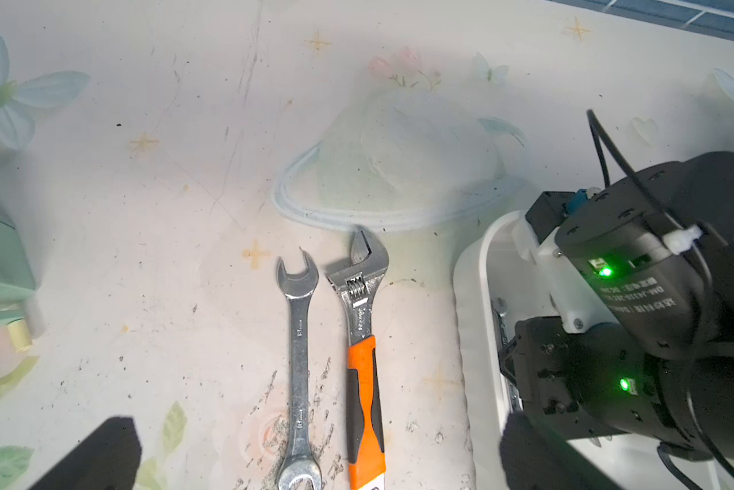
Is the small wrench seen at [355, 282] at a distance of less than 30 cm from the tips of the gripper fingers?
1: Yes
2: No
=> 1
